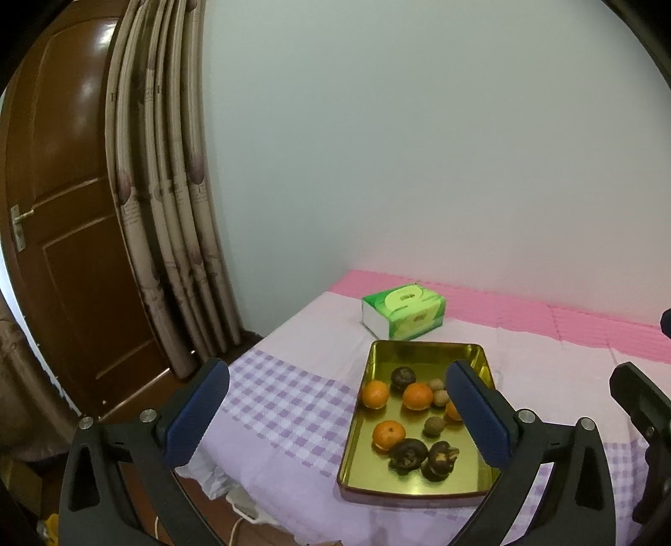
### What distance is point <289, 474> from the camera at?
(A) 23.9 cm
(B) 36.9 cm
(A) 23.9 cm

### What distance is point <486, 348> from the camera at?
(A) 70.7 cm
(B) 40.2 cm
(B) 40.2 cm

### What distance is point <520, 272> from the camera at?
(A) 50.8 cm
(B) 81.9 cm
(A) 50.8 cm

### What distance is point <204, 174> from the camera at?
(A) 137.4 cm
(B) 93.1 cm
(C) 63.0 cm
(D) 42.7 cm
(B) 93.1 cm

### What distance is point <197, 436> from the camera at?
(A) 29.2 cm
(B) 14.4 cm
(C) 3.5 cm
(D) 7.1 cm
(D) 7.1 cm

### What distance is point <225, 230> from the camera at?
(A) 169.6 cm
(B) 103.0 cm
(B) 103.0 cm

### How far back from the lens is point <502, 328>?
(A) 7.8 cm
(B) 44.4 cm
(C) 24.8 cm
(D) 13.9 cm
(B) 44.4 cm

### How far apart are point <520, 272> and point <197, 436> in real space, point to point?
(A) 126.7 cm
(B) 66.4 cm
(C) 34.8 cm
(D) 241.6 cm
(B) 66.4 cm

